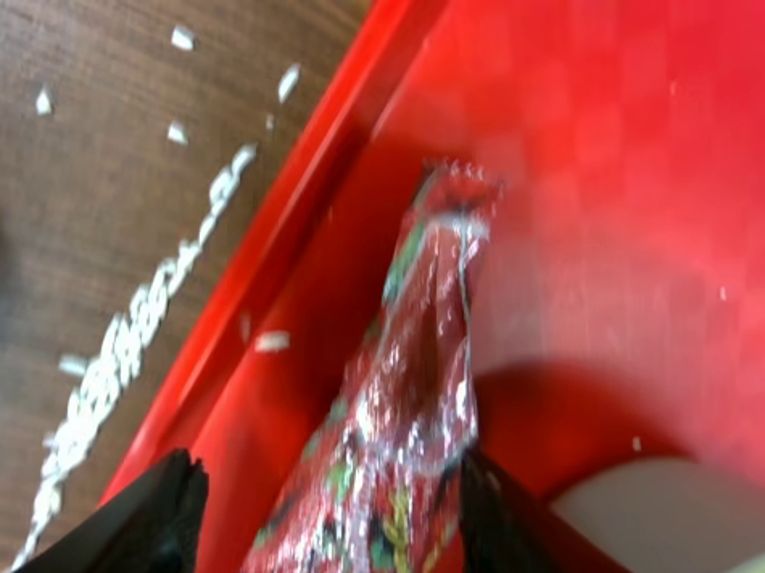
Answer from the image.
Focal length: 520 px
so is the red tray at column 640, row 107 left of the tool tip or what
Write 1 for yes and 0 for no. 0
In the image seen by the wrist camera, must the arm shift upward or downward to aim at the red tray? up
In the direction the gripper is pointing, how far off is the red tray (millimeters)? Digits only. 60
